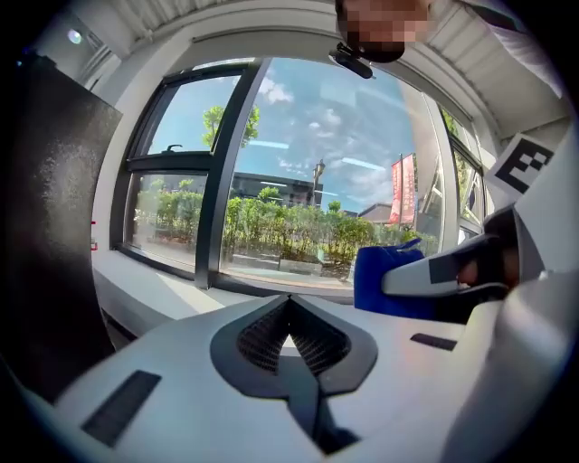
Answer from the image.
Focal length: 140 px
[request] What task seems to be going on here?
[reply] A second gripper on the right seems to be picking up or moving a blue item.
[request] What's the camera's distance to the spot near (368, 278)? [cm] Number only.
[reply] 12.9
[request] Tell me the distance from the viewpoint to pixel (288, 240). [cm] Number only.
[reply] 75.2
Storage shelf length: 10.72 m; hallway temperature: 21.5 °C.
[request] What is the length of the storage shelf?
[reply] The storage shelf is 10.72 m long.
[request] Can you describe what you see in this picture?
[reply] Your wide-angle view shows black gripper jaws in front, another gripper by a blue item on the right, a person with a blurred face above, and large windows looking out on green shrubs and a blue sky.
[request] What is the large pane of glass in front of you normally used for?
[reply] A window is normally used to let in daylight and give a view outside.
